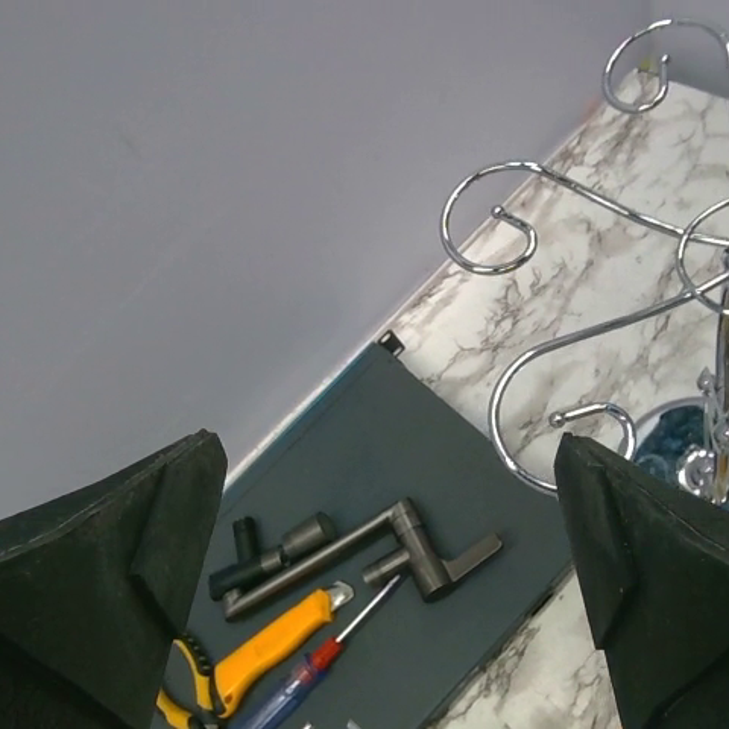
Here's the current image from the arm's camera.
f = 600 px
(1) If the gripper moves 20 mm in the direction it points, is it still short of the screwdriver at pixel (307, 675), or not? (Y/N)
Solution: Y
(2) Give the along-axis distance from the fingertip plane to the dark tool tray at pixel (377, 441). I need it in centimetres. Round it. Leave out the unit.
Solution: 23
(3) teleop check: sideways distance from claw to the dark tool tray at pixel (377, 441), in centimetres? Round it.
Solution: left by 3
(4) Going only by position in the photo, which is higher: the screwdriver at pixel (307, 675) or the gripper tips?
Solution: the gripper tips
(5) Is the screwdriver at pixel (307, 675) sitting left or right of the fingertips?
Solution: left
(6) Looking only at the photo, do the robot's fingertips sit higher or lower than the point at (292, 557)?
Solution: higher
